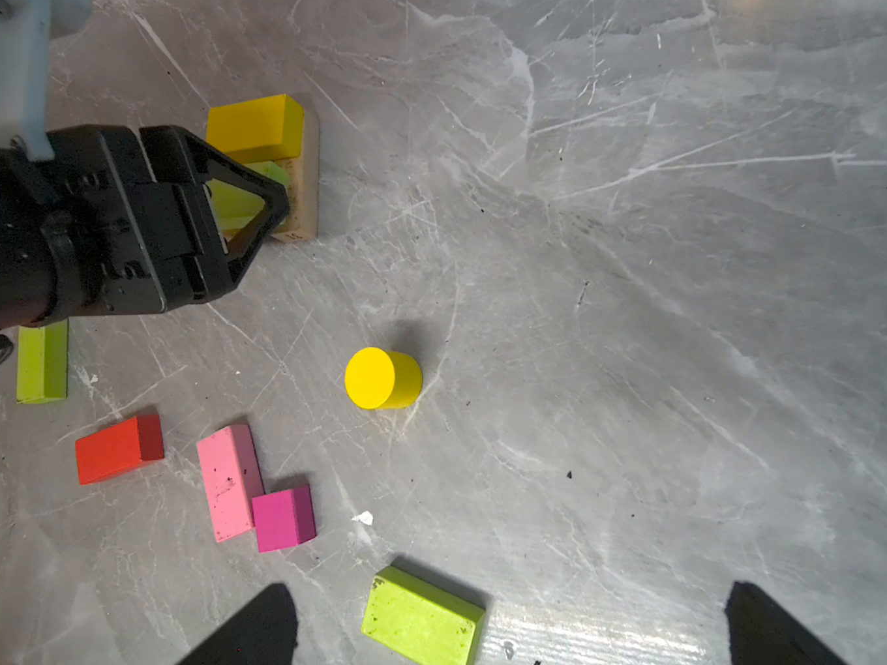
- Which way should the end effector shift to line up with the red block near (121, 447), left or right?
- Hmm, left.
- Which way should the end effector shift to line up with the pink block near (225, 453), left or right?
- Hmm, left.
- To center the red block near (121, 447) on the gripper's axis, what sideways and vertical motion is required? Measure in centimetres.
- The in-plane displacement from the gripper axis to the red block near (121, 447) amounts to 25.6 centimetres to the left and 9.5 centimetres down.
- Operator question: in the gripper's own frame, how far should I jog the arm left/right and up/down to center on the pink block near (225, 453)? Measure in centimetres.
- It's 17.0 centimetres to the left and 8.3 centimetres down in the gripper's frame.
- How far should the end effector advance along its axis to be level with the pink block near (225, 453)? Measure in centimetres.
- Still 15.5 centimetres.
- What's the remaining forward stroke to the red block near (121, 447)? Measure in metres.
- Approximately 0.177 metres.
